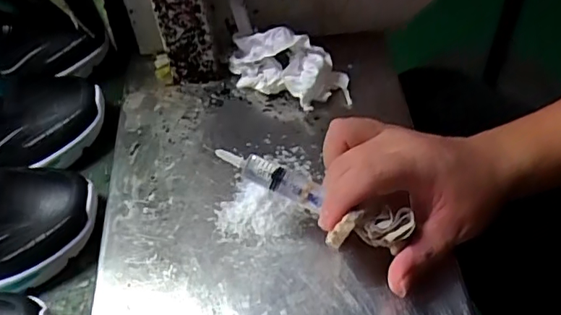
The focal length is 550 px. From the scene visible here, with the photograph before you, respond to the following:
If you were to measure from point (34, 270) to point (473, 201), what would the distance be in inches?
11.63

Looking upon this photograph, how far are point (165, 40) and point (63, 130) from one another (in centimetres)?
11.0

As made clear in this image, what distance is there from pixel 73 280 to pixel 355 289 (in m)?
0.20

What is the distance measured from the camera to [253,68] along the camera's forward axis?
0.46m

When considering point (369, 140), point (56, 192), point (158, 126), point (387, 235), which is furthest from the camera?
point (158, 126)

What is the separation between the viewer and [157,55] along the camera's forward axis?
0.49 meters

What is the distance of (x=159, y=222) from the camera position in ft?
1.26

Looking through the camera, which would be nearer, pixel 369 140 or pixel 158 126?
pixel 369 140

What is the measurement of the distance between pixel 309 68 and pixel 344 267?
0.551 ft

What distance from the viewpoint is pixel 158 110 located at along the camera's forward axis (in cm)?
45.6

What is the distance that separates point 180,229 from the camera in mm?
381

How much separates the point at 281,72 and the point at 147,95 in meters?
0.12

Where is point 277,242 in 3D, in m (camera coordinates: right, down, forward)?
(-0.002, 0.057, 0.369)

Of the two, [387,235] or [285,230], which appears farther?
[285,230]

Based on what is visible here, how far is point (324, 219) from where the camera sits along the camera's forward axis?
1.051 ft

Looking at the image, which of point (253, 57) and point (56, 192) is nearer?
point (56, 192)

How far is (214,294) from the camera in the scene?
0.34 metres

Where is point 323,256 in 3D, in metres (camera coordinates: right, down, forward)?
(0.028, 0.065, 0.360)

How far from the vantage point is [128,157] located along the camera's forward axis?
42.7cm

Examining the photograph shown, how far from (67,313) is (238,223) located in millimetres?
134

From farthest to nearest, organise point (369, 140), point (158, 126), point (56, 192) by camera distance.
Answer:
point (158, 126) → point (56, 192) → point (369, 140)

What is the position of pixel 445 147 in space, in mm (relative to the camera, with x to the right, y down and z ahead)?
(104, -6, 345)

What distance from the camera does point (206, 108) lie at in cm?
45.7
